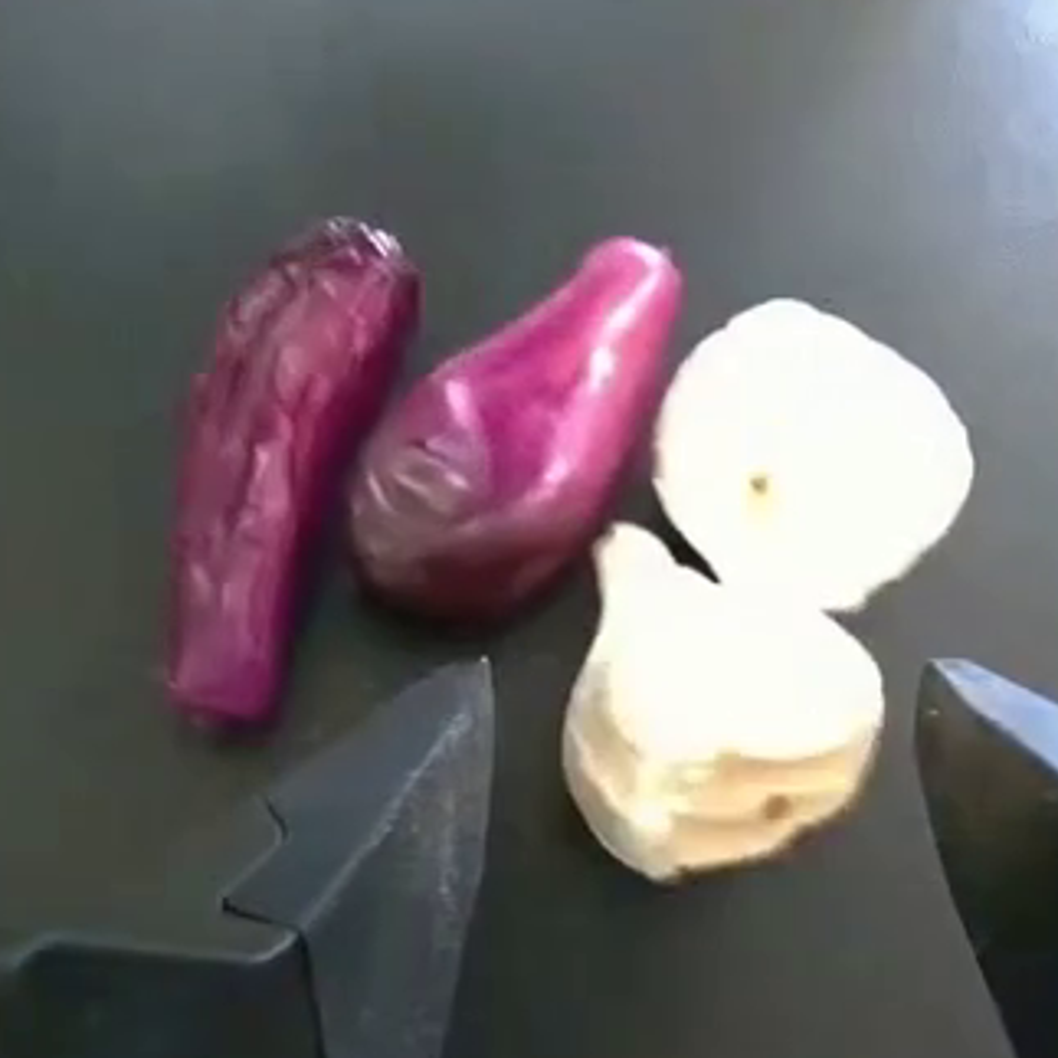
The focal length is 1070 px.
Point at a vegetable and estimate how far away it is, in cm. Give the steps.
Position in the image: (319, 319)
Endpoints: (175, 700), (353, 221)
Apparent span = √((353 - 175)² + (700 - 221)²) = 511 px
True span ≈ 6.3 cm
Distance from the camera = focal length · true span / apparent span = 1070 · 6.3 / 511 = 13.2 cm
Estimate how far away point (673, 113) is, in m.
0.189
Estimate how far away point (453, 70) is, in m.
0.187
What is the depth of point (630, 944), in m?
0.131
